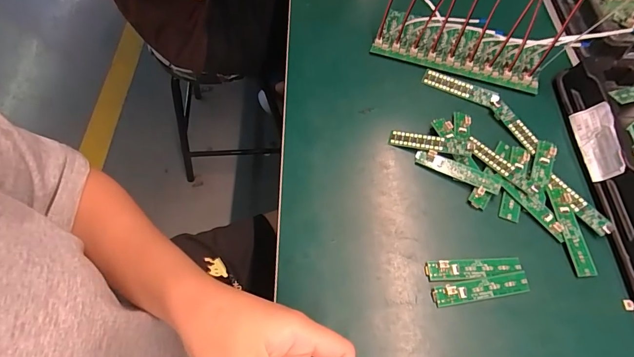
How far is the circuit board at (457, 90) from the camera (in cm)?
40.9
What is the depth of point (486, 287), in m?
0.307
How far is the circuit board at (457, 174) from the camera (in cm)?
36.1
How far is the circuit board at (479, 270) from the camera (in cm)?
31.8
